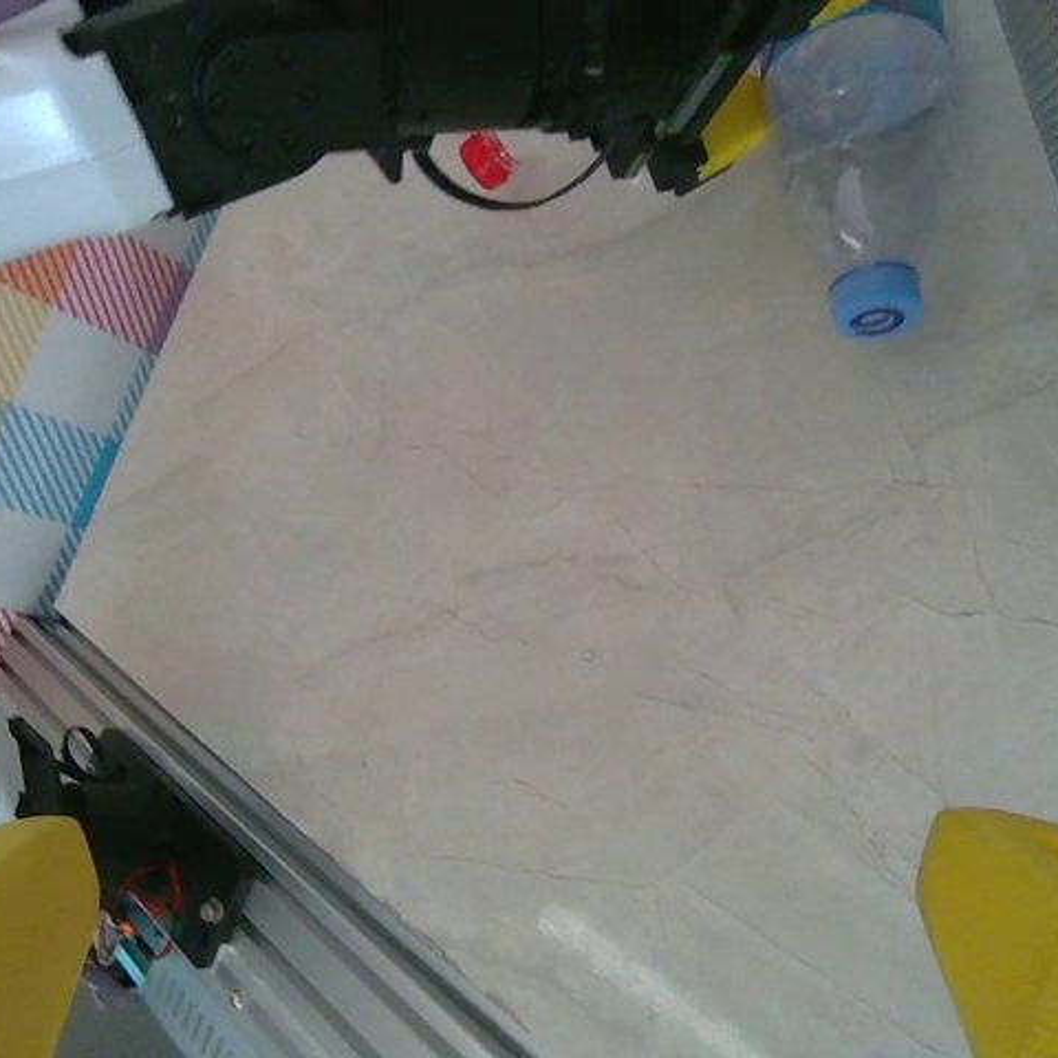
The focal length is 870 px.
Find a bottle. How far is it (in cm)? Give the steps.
Location: (860, 87)
Edges: (779, 169), (942, 169)
Size in pixels = 942 - 779 = 163 px
Actual size ≈ 6.2 cm
Depth = focal length * actual size / size in pixels = 870 * 6.2 / 163 = 33.1 cm
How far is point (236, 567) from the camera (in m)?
0.595
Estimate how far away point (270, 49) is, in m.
0.240
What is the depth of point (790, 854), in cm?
33.1
